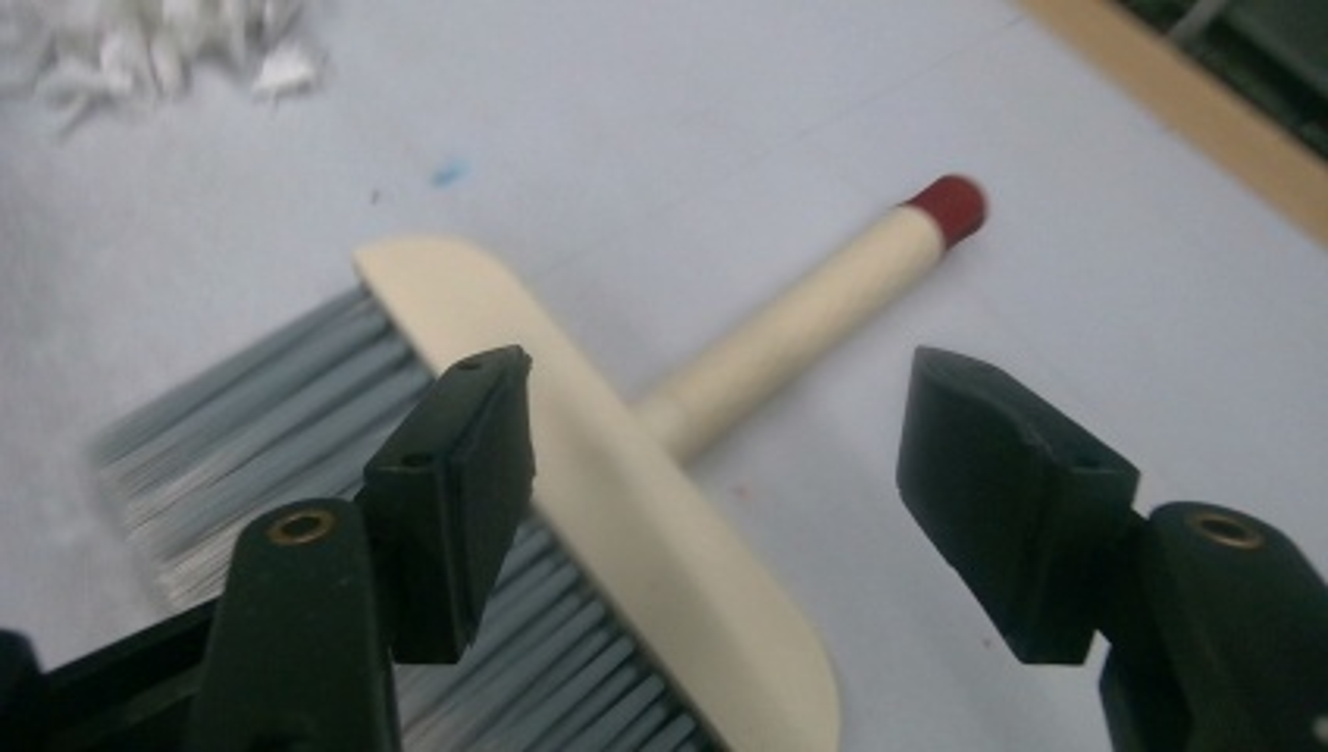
Does the brush handle seen at column 759, row 358 surpass 30 millimetres in width? (yes/no)
Answer: No.
